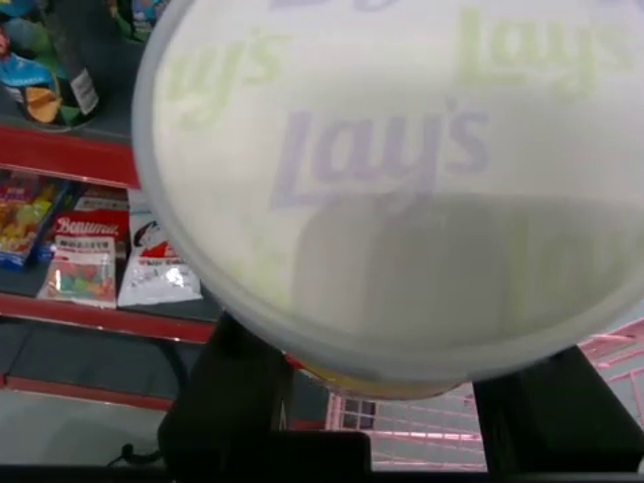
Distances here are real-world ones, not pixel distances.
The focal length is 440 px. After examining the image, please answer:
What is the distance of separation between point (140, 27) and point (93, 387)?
874 mm

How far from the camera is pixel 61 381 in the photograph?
1049mm

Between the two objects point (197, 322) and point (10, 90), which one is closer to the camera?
point (10, 90)

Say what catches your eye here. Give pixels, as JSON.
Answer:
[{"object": "white lid", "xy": [421, 175]}]

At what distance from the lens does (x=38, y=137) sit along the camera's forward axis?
0.402 metres

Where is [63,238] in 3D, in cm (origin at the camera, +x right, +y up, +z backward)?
(-43.8, 0.5, -77.1)

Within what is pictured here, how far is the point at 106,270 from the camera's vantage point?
0.755m

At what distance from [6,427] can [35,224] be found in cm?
58.0

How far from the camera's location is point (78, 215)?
798mm

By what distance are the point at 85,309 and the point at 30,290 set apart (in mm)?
99

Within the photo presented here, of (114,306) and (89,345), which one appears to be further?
(89,345)

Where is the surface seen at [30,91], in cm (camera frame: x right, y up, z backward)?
(-23.3, 12.0, -36.4)

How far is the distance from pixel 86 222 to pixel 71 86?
474 mm

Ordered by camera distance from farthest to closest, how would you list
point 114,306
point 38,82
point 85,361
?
point 85,361, point 114,306, point 38,82

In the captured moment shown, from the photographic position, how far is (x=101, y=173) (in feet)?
1.351

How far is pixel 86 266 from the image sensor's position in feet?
2.475

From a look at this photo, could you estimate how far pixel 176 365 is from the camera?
107.4 cm

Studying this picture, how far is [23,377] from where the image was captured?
3.447ft
